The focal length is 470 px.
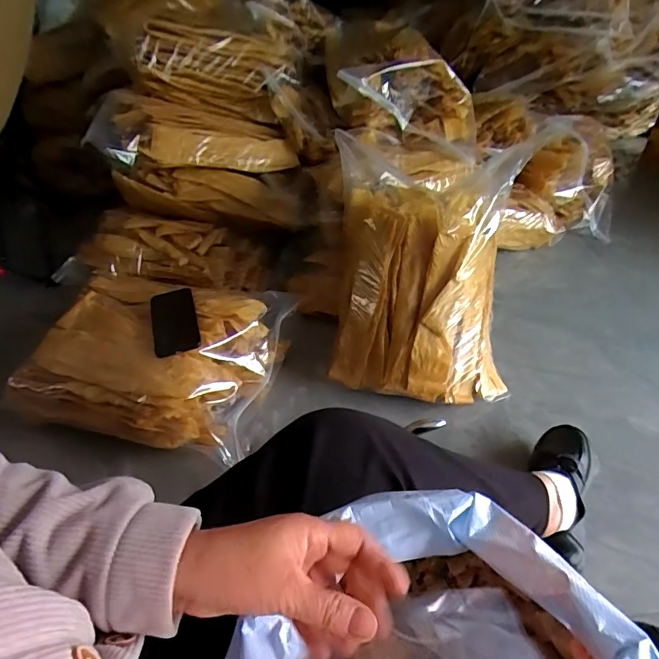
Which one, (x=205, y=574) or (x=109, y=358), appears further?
(x=109, y=358)

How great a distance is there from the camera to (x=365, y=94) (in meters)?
1.03

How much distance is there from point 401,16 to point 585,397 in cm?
181.2

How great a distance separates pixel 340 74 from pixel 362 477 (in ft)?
2.80

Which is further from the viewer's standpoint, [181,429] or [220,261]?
[220,261]

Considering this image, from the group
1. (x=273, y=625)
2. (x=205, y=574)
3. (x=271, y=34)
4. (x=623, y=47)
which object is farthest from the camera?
(x=623, y=47)

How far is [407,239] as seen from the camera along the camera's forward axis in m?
0.81

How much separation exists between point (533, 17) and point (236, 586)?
1.97 m

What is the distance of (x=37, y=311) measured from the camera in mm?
1225

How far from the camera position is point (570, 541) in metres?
0.66

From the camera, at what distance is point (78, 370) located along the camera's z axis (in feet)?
2.79

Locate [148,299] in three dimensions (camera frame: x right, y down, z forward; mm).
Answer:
(-356, -59, 919)

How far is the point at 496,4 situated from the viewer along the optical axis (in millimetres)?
1550

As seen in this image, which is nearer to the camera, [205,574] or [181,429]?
[205,574]

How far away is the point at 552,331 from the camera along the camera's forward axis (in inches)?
42.16

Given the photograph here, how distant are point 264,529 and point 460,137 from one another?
1.12m

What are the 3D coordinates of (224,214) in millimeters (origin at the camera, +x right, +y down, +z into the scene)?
(-263, -287, 1162)

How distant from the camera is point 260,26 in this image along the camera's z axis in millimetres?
1268

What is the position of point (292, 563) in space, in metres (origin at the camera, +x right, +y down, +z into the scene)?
(-0.023, 0.142, 0.283)

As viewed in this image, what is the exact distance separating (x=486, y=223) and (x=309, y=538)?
2.228 ft

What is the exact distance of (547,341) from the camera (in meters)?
1.04

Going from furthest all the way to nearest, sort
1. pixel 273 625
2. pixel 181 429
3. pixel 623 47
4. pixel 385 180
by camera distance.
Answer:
pixel 623 47, pixel 385 180, pixel 181 429, pixel 273 625

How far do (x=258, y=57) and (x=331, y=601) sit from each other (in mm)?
1268
